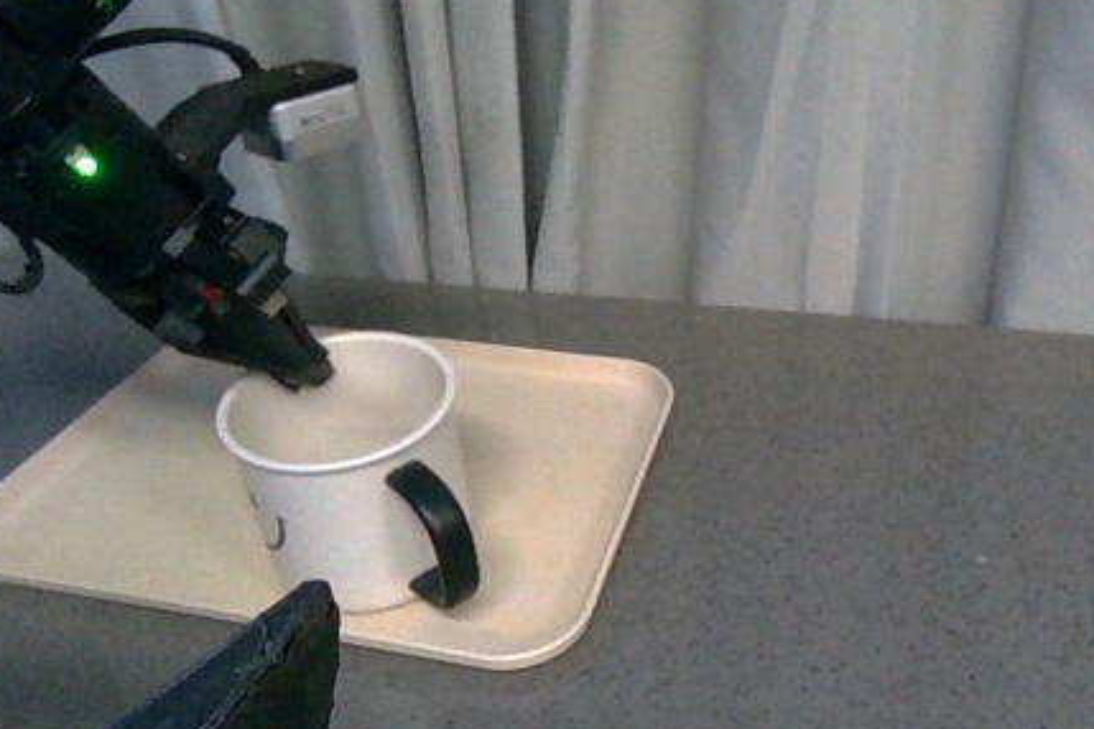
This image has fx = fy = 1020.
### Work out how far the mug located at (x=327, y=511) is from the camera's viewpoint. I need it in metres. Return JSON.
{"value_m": 0.390}

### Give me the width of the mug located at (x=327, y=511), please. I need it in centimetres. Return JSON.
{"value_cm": 8.4}

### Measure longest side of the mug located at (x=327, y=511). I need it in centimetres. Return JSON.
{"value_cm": 11.9}

